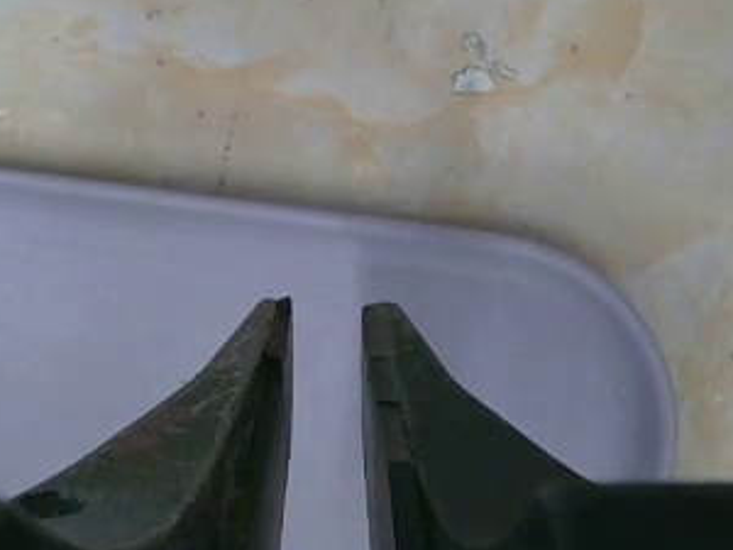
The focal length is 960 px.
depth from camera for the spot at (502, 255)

Somewhere near 188 millimeters.

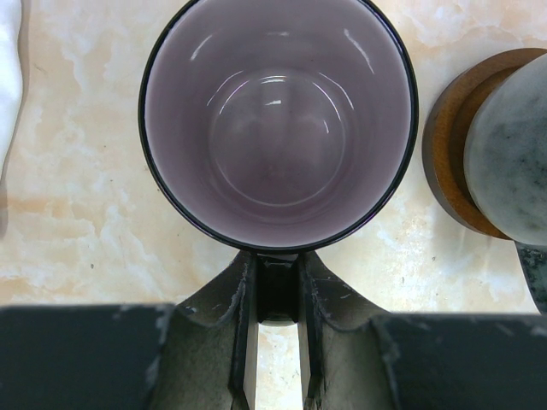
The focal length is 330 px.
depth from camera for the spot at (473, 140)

Somewhere near 164 millimeters.

